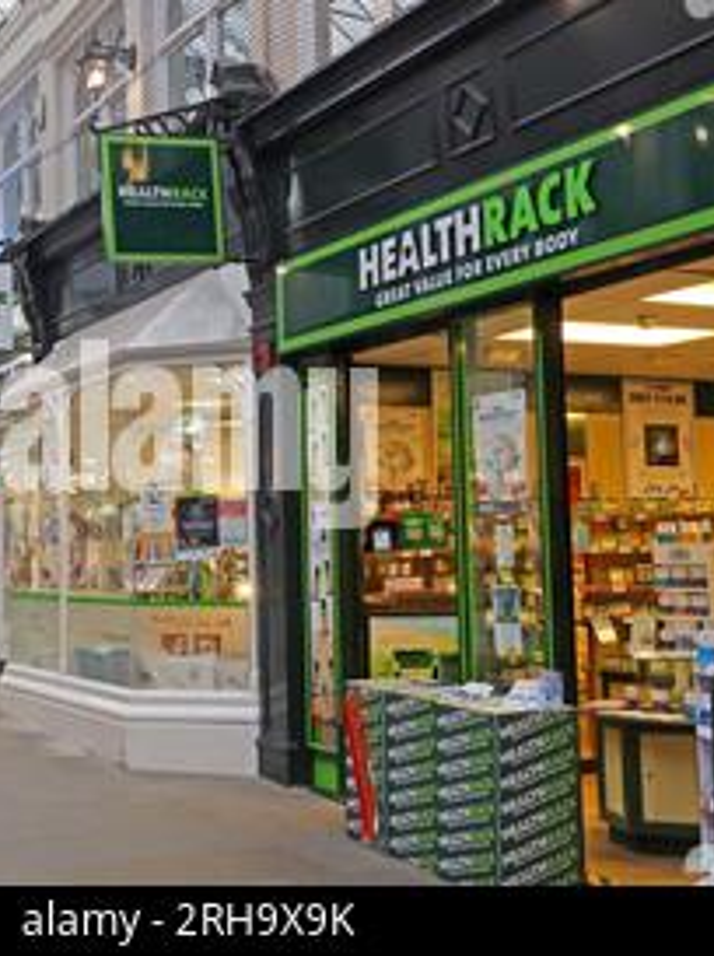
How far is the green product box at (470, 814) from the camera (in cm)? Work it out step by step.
Edge pixels: (436, 820), (495, 812)
Actual size ~ 28.4 cm
Size in the image = sqrt((495 - 436)**2 + (820 - 812)**2) = 60 px
Focal length ~ 1310 px
Distance from the camera = focal length * actual size / size in the image = 1310 * 28.4 / 60 = 620.1 cm
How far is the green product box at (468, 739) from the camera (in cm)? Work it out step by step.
Edge pixels: (436, 747), (493, 735)
Actual size ~ 27.8 cm
Size in the image = sqrt((493 - 436)**2 + (747 - 735)**2) = 58 px
Distance from the camera = focal length * actual size / size in the image = 1310 * 27.8 / 58 = 627.9 cm
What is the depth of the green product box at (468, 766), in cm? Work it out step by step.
Edge pixels: (436, 774), (494, 761)
Actual size ~ 28.1 cm
Size in the image = sqrt((494 - 436)**2 + (774 - 761)**2) = 59 px
Distance from the camera = focal length * actual size / size in the image = 1310 * 28.1 / 59 = 623.9 cm
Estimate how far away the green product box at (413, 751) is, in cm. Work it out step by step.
Edge pixels: (384, 756), (435, 747)
Actual size ~ 26.0 cm
Size in the image = sqrt((435 - 384)**2 + (756 - 747)**2) = 52 px
Distance from the camera = focal length * actual size / size in the image = 1310 * 26.0 / 52 = 655.0 cm
